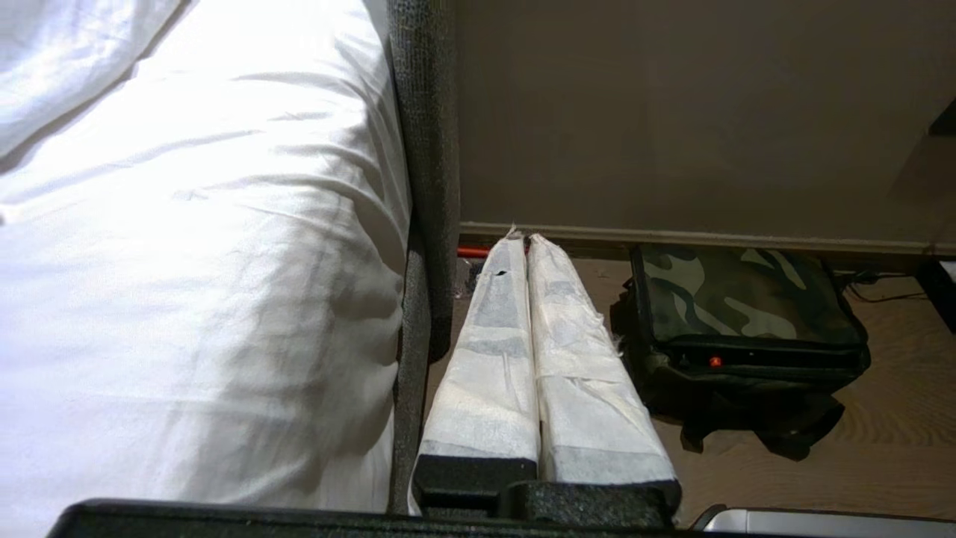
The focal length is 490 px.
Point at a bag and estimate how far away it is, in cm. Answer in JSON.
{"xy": [742, 333], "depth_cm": 70.3}
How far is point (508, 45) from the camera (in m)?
0.70
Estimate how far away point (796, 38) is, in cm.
66.8
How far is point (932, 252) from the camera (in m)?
0.95
